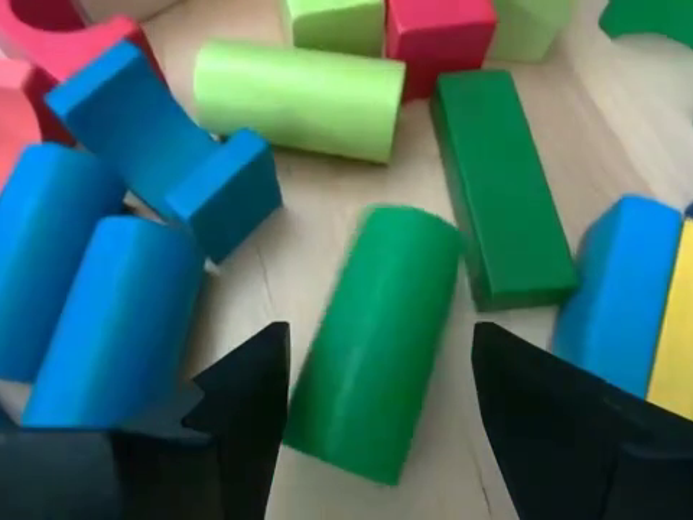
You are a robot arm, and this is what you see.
- Along the viewing direction, how far away is the flat green bar at pixel (501, 189), in centimetres? Use a full sentence.
- The camera is separated from the flat green bar at pixel (501, 189) by 13 centimetres.
- Work out how far the light green cylinder at pixel (299, 98) is from the camera's viewpoint. Answer in centimetres. Use a full sentence.
- The depth of the light green cylinder at pixel (299, 98) is 13 centimetres.
- Please tell me the depth of the dark green cylinder at pixel (374, 343) as seen from the camera. Answer in centimetres. Use a full sentence.
- Along the camera's viewing axis, the dark green cylinder at pixel (374, 343) is 10 centimetres out.
- Between point (176, 174) and point (376, 90), how far is it, in centimetres? Use a full sentence.
- The Euclidean distance from point (376, 90) to point (176, 174) measures 6 centimetres.
- Depth to point (321, 94), please. Answer in centimetres. Use a full sentence.
- The z-distance from the camera to point (321, 94) is 13 centimetres.
- Along the viewing direction, how far away is point (340, 122), in centimetres? Use a full sentence.
- The scene depth at point (340, 122) is 13 centimetres.
- Depth check: which is nearer the camera, point (376, 90) or point (403, 298)? Use a full sentence.
- Comparing point (376, 90) with point (403, 298), the nearer to the camera is point (403, 298).
